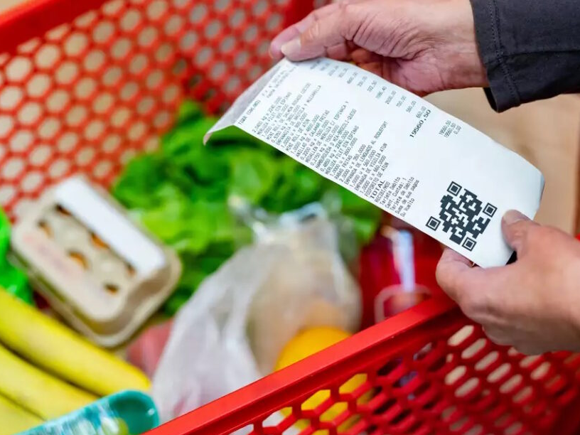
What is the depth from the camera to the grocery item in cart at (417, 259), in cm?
82.9
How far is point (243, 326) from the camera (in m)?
0.722
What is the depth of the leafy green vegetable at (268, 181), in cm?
86.5
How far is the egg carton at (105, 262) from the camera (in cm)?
76.5
